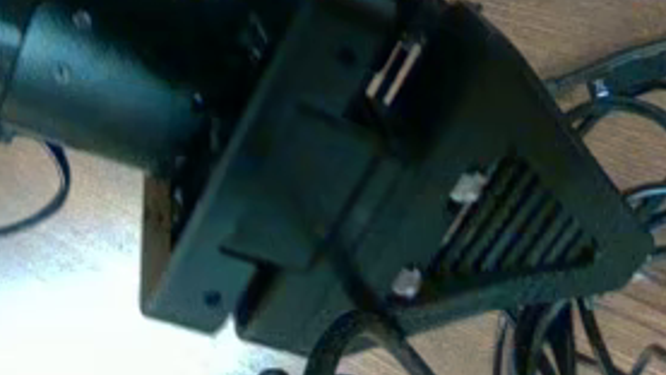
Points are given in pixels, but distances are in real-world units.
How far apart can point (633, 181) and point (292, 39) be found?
249 millimetres

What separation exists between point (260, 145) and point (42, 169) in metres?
0.465

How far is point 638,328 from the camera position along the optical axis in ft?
1.051

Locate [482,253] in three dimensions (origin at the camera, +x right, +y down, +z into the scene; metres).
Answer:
(0.027, 0.012, 0.145)

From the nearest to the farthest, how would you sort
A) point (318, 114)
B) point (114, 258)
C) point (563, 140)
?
1. point (318, 114)
2. point (563, 140)
3. point (114, 258)

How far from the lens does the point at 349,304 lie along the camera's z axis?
13.5 centimetres

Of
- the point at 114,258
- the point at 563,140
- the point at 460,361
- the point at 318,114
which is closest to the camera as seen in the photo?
the point at 318,114

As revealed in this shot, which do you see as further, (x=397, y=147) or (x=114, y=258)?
(x=114, y=258)

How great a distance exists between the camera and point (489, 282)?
0.149 metres

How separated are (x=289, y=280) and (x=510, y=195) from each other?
0.042 m

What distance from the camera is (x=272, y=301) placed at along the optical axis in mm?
129

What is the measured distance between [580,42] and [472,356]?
0.148 meters

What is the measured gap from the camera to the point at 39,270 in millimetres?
538

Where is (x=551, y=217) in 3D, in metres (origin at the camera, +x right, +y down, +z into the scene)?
(0.041, 0.005, 0.147)

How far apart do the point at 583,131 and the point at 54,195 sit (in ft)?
1.179

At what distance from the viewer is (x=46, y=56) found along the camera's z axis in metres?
0.119

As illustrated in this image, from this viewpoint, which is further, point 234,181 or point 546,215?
point 546,215

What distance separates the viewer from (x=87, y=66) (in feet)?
0.396

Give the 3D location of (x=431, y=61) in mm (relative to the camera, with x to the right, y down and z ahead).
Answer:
(16, -20, 125)

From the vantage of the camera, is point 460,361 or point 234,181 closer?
point 234,181

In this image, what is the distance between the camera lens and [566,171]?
0.141 metres

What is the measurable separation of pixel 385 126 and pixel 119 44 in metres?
0.044

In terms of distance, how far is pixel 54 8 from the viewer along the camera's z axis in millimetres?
116
